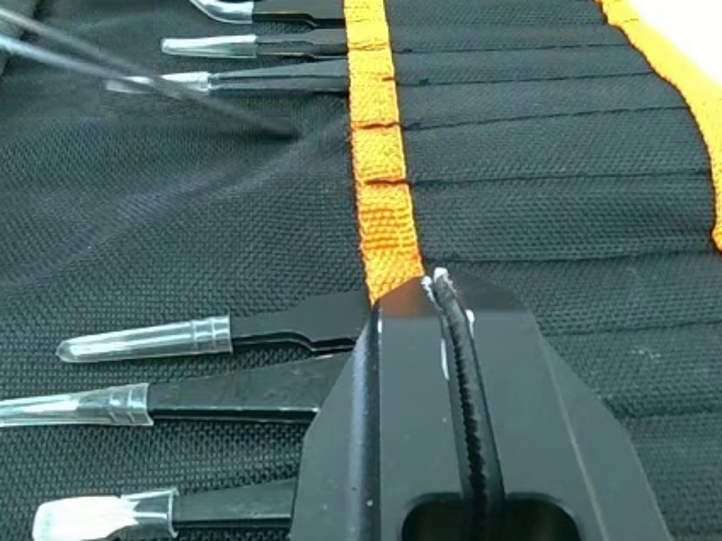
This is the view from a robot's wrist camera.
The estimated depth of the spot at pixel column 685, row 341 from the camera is 11.2 centimeters.
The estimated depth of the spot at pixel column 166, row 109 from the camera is 15.2 centimeters.
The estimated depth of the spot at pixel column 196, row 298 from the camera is 11.9 centimeters.
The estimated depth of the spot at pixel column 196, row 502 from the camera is 9.9 centimeters.
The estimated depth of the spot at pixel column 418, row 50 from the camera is 16.1 centimeters.
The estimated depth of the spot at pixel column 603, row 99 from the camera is 14.5 centimeters.
